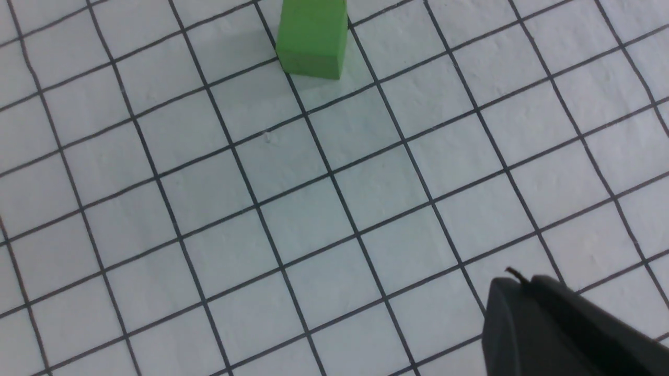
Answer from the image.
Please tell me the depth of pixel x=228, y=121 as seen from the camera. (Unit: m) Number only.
0.286

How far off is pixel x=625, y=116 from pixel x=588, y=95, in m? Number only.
0.024

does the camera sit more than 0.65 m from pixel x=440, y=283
no

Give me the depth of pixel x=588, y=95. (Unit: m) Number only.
0.282

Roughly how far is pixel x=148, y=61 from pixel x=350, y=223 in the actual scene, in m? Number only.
0.161

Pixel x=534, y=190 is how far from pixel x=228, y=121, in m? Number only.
0.185

